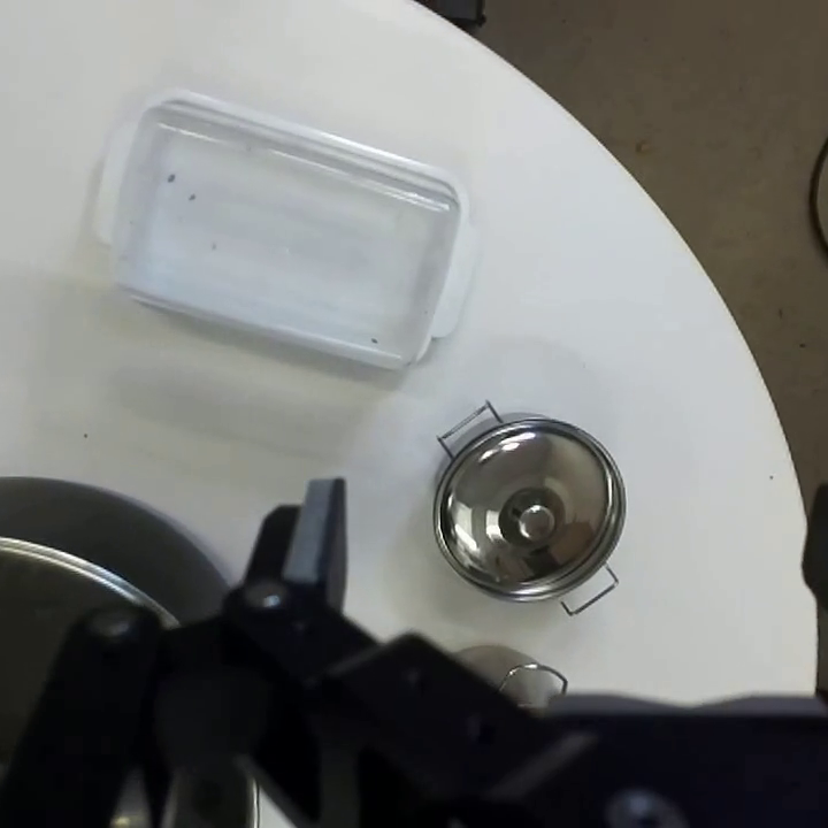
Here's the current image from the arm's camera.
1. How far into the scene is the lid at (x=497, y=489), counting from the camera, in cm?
~43.8 cm.
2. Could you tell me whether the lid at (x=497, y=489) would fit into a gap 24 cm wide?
Yes.
